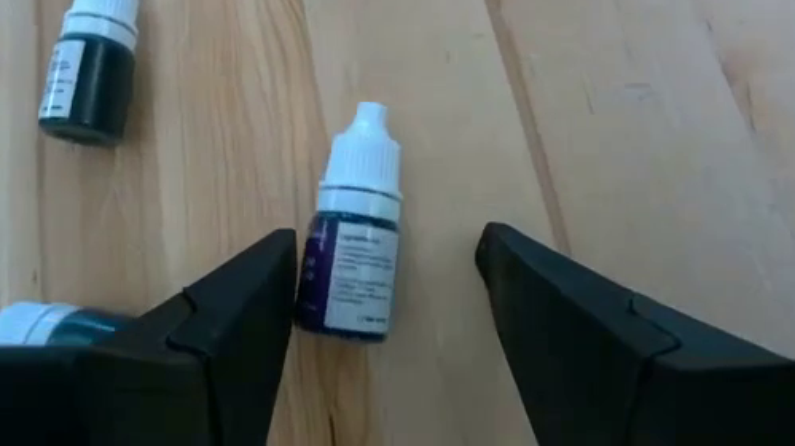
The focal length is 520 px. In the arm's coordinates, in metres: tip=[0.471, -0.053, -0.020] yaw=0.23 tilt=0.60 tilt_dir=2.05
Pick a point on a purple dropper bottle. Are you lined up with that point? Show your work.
Purple dropper bottle: at (352, 247)
Going straight down, the gripper lands at: (395, 254)
Gap right in the picture: about -0.007 m
Gap up in the picture: about 0.001 m
Picture right, in the arm's axes = (cos(yaw), sin(yaw)) = (cos(0.23), sin(0.23)) = (0.974, 0.228)
Picture up, in the arm's axes = (-sin(yaw), cos(yaw)) = (-0.228, 0.974)
Move = gap right * picture right + gap up * picture up = -0.007 * (0.974, 0.228) + 0.001 * (-0.228, 0.974) = (-0.007, -0.001) m
Target = tip + move = (0.471, -0.053) + (-0.007, -0.001) = (0.464, -0.054) m
Length of the move = sqrt((-0.007)^2 + (-0.001)^2) = 0.007 m
Lined up (within 0.02 m)? 0.007 < 0.02, so yes
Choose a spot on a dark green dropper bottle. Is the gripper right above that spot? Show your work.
Dark green dropper bottle: at (90, 48)
Going straight down, the gripper lands at: (395, 254)
Gap right in the picture: about -0.063 m
Gap up in the picture: about 0.042 m
Picture right, in the arm's axes = (cos(yaw), sin(yaw)) = (cos(0.23), sin(0.23)) = (0.974, 0.228)
Picture up, in the arm's axes = (-sin(yaw), cos(yaw)) = (-0.228, 0.974)
Move = gap right * picture right + gap up * picture up = -0.063 * (0.974, 0.228) + 0.042 * (-0.228, 0.974) = (-0.071, 0.027) m
Target = tip + move = (0.471, -0.053) + (-0.071, 0.027) = (0.400, -0.026) m
Length of the move = sqrt((-0.071)^2 + 0.027^2) = 0.076 m
Lined up (within 0.02 m)? 0.076 >= 0.02, so no
